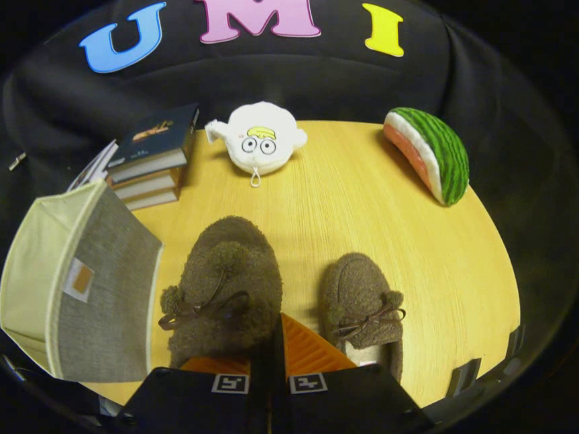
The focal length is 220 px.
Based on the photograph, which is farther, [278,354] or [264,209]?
[264,209]

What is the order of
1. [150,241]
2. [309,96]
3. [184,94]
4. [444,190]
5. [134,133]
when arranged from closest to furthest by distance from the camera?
[150,241], [444,190], [134,133], [184,94], [309,96]

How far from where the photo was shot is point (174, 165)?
0.333 m

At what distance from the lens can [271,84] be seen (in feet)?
1.883

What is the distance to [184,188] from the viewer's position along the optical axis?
42.0 cm

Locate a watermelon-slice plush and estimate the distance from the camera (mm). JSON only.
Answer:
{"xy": [431, 155], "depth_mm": 329}

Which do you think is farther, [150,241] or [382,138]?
[382,138]

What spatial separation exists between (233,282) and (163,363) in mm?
236

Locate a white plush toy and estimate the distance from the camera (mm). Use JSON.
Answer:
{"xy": [258, 143], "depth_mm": 374}

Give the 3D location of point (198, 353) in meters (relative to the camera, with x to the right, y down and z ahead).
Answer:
(-0.045, 0.080, 0.084)

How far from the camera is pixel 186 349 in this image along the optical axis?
0.087 m

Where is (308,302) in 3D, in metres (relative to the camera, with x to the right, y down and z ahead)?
(0.028, 0.128, 0.269)

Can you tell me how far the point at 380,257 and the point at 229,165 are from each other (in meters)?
0.372

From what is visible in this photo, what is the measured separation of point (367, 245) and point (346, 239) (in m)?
0.036

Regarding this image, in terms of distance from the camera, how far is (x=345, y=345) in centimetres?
17.4

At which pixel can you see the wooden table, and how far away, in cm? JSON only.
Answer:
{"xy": [438, 260], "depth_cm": 29.7}

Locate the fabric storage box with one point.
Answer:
[82,288]

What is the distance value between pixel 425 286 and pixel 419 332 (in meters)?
0.080

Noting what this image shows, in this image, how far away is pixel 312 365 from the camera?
0.250 feet

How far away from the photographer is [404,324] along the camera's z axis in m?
0.236

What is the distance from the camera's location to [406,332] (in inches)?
8.96

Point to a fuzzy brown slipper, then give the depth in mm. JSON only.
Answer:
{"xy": [227, 281], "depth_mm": 123}
